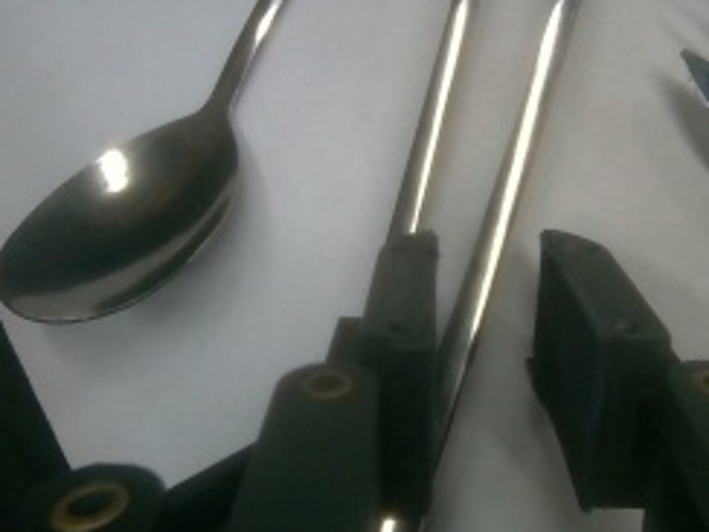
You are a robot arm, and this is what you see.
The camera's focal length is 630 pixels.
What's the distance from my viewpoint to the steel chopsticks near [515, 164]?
Looks like 117 mm.
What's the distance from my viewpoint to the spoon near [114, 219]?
Looks like 121 mm.
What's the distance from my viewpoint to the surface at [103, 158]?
Looks like 131 mm.
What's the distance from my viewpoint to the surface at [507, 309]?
Looks like 111 mm.
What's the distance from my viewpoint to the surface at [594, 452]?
Looks like 70 mm.
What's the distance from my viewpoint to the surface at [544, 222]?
Looks like 113 mm.
